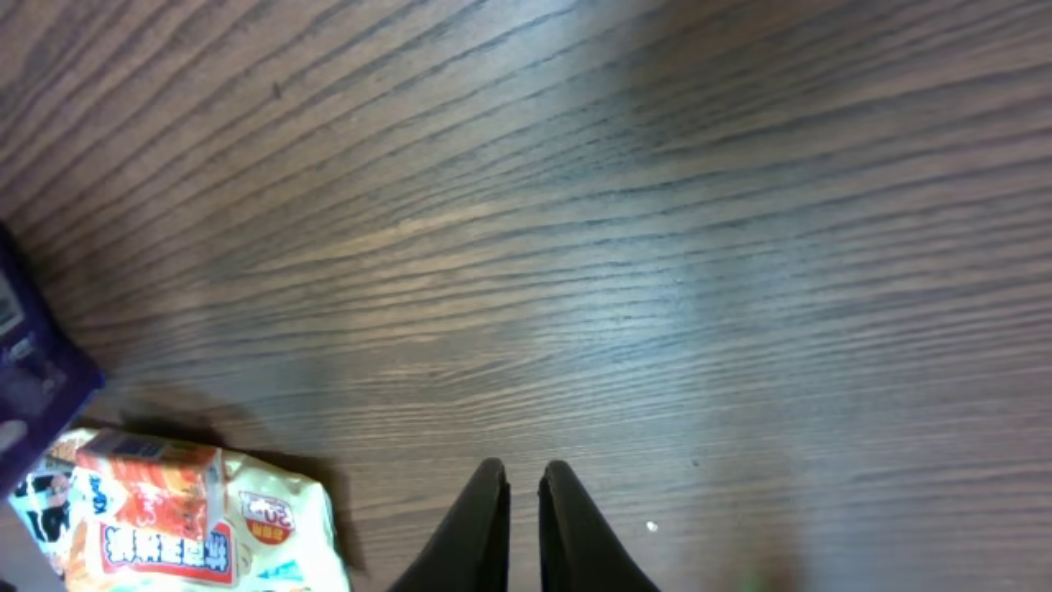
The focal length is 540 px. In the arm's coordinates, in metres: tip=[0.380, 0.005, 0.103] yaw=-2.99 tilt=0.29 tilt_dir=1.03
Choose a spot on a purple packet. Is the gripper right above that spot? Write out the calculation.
Purple packet: at (50, 375)
Going straight down, the gripper lands at: (584, 207)
Error right in the picture: about -0.263 m
Error up in the picture: about -0.115 m
Picture right, in the arm's axes = (cos(yaw), sin(yaw)) = (cos(-2.99), sin(-2.99)) = (-0.989, -0.151)
Picture up, in the arm's axes = (-sin(yaw), cos(yaw)) = (0.151, -0.989)
Move = error right * picture right + error up * picture up = -0.263 * (-0.989, -0.151) + (-0.115) * (0.151, -0.989) = (0.243, 0.153) m
New position = tip + move = (0.380, 0.005) + (0.243, 0.153) = (0.623, 0.158) m
Distance to move = sqrt(0.243^2 + 0.153^2) = 0.287 m
Lined up (within 0.02 m)? 0.287 >= 0.02, so no
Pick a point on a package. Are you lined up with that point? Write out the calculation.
Package: at (155, 476)
Going straight down, the gripper lands at: (584, 207)
Error right in the picture: about -0.226 m
Error up in the picture: about -0.180 m
Picture right, in the arm's axes = (cos(yaw), sin(yaw)) = (cos(-2.99), sin(-2.99)) = (-0.989, -0.151)
Picture up, in the arm's axes = (-sin(yaw), cos(yaw)) = (0.151, -0.989)
Move = error right * picture right + error up * picture up = -0.226 * (-0.989, -0.151) + (-0.180) * (0.151, -0.989) = (0.196, 0.212) m
New position = tip + move = (0.380, 0.005) + (0.196, 0.212) = (0.576, 0.217) m
Distance to move = sqrt(0.196^2 + 0.212^2) = 0.289 m
Lined up (within 0.02 m)? 0.289 >= 0.02, so no
